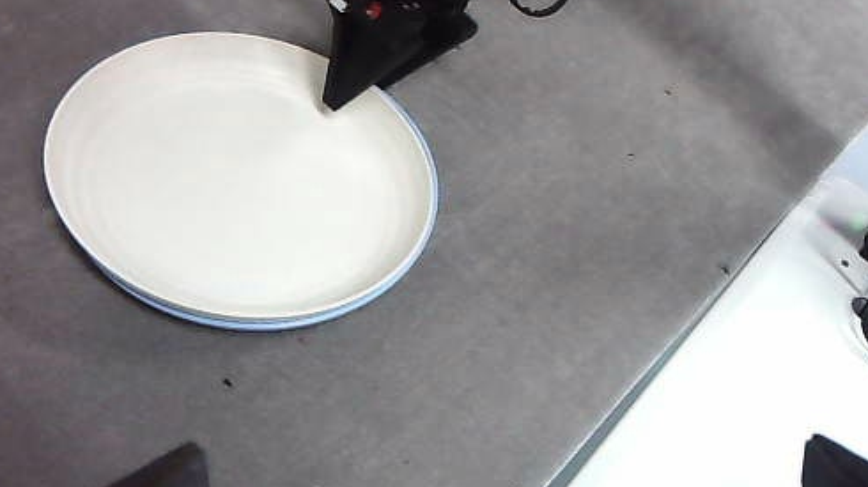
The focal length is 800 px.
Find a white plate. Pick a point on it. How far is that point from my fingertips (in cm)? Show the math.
Where the fingertips would meet: pixel (514, 461), depth ≈ 12.3 cm
White plate: pixel (243, 206), depth ≈ 46.8 cm
Ahead = object depth - fingertip depth = 46.8 - 12.3 = 34.5 cm
Right of the fingertips ≈ -15.4 cm
Down from the fingertips ≈ -6.6 cm
Total distance = sqrt(ahead^2 + right^2 + down^2) = sqrt(34.5^2 + (-15.4)^2 + (-6.6)^2) = 38.4 cm
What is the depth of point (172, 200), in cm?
45.7
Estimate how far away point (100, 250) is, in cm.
42.2
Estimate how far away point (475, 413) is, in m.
0.440
